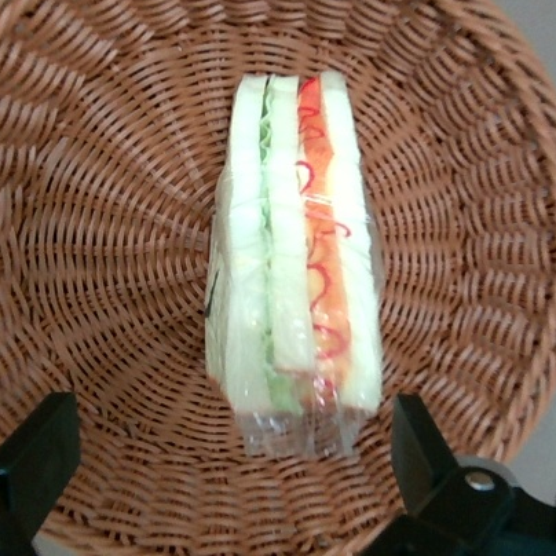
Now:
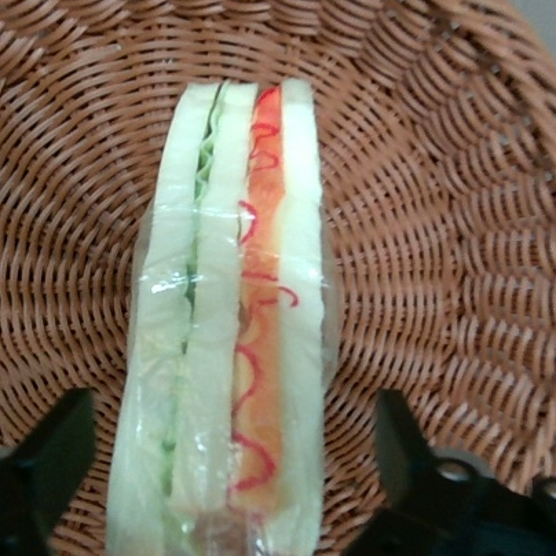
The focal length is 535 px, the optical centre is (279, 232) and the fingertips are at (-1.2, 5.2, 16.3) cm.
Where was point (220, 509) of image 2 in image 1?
[312, 368]
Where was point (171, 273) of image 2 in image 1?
[251, 212]
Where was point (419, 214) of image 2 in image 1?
[428, 185]
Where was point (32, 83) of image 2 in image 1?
[107, 78]
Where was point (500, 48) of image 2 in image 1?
[493, 44]
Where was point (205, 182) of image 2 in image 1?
[268, 148]
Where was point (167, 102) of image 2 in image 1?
[221, 93]
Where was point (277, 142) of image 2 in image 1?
[320, 119]
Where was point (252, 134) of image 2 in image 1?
[299, 114]
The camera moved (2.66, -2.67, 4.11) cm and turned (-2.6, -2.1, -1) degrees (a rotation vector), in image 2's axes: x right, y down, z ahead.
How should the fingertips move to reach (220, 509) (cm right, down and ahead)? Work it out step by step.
Same point in image 1: (312, 368)
Lens distortion: small
Without the rotation = (312, 368) rotated by (2.6, 2.1, 1) degrees = (329, 343)
Disparity in y = 343 − 509 = -166 px
Pixels from centre = 343 − 232 = 111 px
Depth = (focal length × move down − pixels from centre × move ahead) / disparity = (535 × (-2.67) − 111 × 4.11) / (-166) = (-1428.45 − 456.21) / (-166) = -1884.66 / (-166) = 11.4 cm
Right of the camera = (x − centre x) × depth / focal length = (220 − 279) × 11.4 / 535 = -1.3 cm
Down from the camera = (y − centre y) × depth / focal length = (509 − 232) × 11.4 / 535 = 5.9 cm
From the fingertips = (right, down, depth) − fingertips = (-1.3, 5.9, 11.4) − (-1.2, 5.2, 16.3) = (-0.1, 0.7, -4.9) cm
Between the fingers? maybe
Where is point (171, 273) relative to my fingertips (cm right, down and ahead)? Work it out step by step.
Same point in image 1: (251, 212)
Lens distortion: small
Without the rotation = (251, 212) rotated by (2.6, 2.1, 1) degrees = (271, 187)
Disparity in x = 271 − 171 = 100 px
Pixels from centre = 271 − 279 = -8 px
Depth = (focal length × move right − pixels from centre × move ahead) / disparity = (535 × 2.66 − (-8) × 4.11) / 100 = (1423.1 − (-32.88)) / 100 = 1455.98 / 100 = 14.6 cm
Right of the camera = (x − centre x) × depth / focal length = (171 − 279) × 14.6 / 535 = -2.9 cm
Down from the camera = (y − centre y) × depth / focal length = (273 − 232) × 14.6 / 535 = 1.1 cm
From the fingertips = (right, down, depth) − fingertips = (-2.9, 1.1, 14.6) − (-1.2, 5.2, 16.3) = (-1.7, -4.1, -1.7) cm
Between the fingers? no
